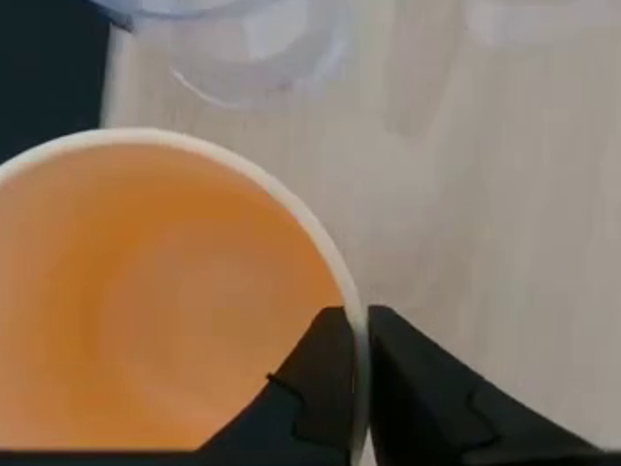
Q: Is the surface at (566, 255) or the surface at (118, 239) the nearer one?
A: the surface at (118, 239)
Q: Is the surface at (52, 429) or the surface at (591, 224) the nearer one?
A: the surface at (52, 429)
Q: Distance between the surface at (566, 255) and the surface at (550, 159) please
A: 3.2 cm
Q: Give the depth of the surface at (550, 159) relative to the camera.
A: 18.9 cm
Q: Is the gap between the camera and the surface at (559, 6) smaller than 40 cm?
A: yes
Q: If I'm looking through this camera, how far away is the surface at (378, 192)?
A: 19.0 cm
